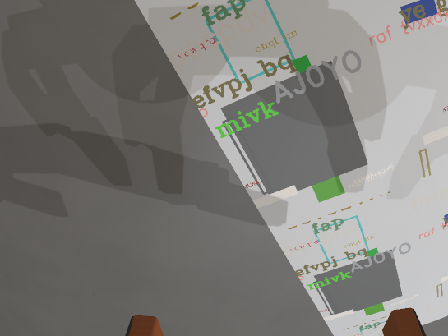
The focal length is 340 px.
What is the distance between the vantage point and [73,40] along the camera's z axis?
12.4 cm

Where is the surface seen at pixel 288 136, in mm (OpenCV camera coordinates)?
(27, -13, 139)

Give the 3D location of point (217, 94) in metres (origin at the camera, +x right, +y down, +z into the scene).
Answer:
(-0.002, -0.029, 0.132)

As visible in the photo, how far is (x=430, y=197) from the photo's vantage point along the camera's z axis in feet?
0.485

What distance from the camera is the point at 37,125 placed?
0.484 feet

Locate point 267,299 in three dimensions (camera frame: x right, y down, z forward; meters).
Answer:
(0.027, 0.083, 0.199)

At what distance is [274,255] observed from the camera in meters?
0.177

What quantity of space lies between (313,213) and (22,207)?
0.167 meters

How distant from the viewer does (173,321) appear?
22.2 centimetres

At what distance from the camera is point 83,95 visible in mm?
137

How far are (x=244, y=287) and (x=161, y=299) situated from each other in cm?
5.8

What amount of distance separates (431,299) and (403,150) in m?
0.133

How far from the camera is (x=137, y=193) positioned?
16.3 centimetres

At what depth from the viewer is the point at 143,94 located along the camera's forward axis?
0.135 m

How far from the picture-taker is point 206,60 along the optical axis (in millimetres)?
125
